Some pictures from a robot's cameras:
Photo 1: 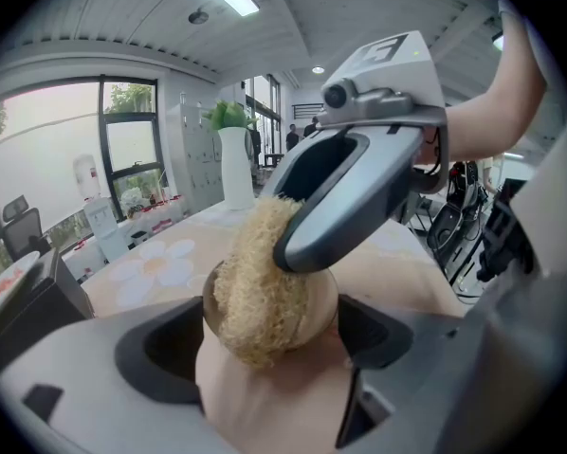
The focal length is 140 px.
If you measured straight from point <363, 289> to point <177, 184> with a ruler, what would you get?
105.6 inches
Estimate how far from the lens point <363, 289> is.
6.4 inches
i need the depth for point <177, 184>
76.9 inches
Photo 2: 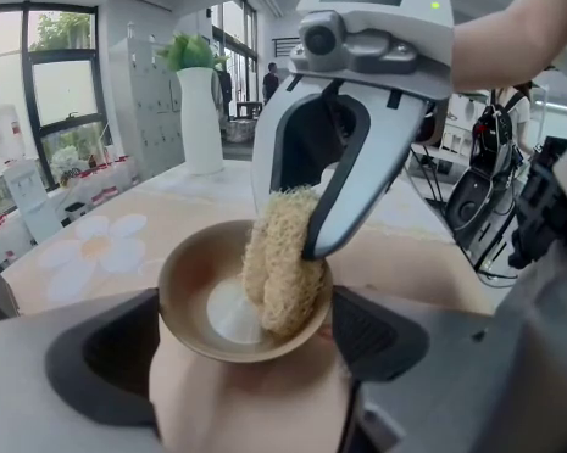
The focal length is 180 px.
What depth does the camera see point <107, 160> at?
60.6 inches
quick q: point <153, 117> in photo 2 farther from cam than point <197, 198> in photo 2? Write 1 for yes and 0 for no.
1
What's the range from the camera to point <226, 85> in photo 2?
110.4 inches
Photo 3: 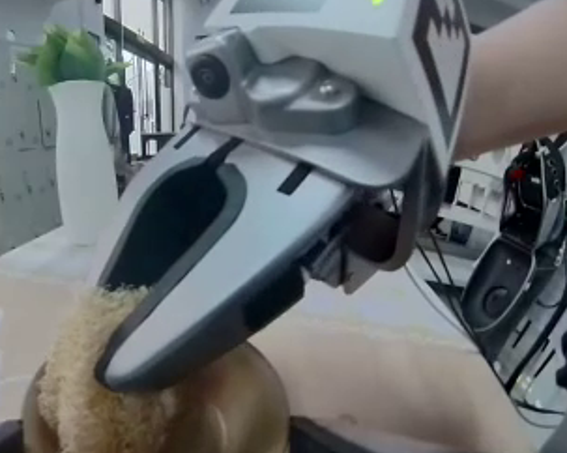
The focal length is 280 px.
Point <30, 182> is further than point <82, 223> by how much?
53.6 inches
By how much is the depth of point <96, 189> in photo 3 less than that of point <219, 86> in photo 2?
93.1 inches
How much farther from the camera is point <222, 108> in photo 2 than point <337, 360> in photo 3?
109.6 inches
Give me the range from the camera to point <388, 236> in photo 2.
9.4 inches
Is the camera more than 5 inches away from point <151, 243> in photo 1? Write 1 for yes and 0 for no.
1
